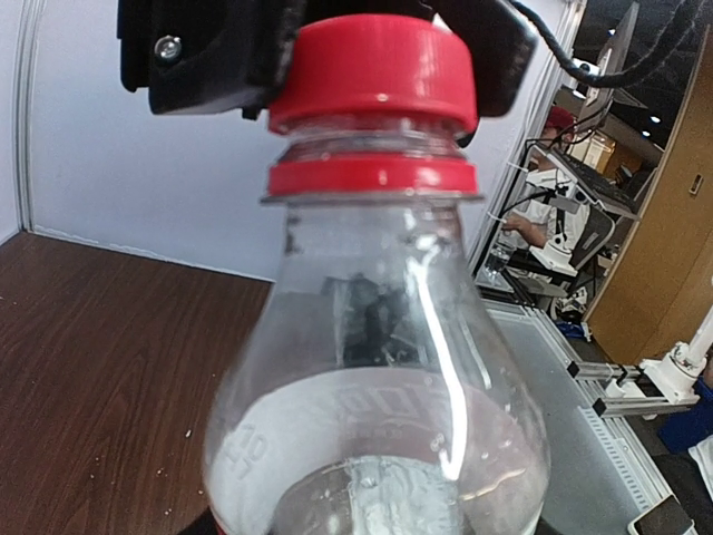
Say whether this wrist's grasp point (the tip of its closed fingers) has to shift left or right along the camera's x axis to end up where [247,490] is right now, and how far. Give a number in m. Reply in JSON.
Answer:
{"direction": "left", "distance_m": 0.020}

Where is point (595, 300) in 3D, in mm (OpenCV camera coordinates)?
(1919, 179, 2739)

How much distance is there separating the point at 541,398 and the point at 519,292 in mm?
454

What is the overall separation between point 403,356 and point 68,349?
0.543m

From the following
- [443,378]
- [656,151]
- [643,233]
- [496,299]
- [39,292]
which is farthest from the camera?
[656,151]

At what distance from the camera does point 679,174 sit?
1.995 metres

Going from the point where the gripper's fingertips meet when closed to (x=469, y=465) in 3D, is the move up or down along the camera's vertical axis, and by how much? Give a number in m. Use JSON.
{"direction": "up", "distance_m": 0.025}

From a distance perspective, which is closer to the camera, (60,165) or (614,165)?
(60,165)

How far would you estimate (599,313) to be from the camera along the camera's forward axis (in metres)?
2.627

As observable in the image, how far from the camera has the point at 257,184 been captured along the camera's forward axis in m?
0.663

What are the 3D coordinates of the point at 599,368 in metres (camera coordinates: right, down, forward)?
(0.520, 0.199, 0.708)

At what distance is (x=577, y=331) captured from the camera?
2595 mm

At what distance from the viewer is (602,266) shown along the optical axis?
309.0cm

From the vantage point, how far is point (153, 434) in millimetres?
353

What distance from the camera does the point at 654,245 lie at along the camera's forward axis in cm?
218.7

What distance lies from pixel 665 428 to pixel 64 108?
2.944 m

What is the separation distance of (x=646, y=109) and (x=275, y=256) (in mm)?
4462

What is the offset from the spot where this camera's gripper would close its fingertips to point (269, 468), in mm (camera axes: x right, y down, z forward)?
(-16, -24, -42)

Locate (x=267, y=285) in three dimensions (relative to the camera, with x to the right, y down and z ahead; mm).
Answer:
(-185, 13, 690)

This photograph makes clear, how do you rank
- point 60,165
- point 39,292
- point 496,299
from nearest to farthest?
point 39,292 → point 60,165 → point 496,299

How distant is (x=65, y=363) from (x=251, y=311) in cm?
31.3

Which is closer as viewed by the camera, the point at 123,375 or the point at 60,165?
the point at 123,375

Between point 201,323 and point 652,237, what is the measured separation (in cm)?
294.0

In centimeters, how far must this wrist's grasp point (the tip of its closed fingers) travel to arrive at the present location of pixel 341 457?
5.2

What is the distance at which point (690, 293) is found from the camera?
1.838 meters

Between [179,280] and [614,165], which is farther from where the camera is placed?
[614,165]

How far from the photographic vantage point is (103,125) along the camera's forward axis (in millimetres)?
562
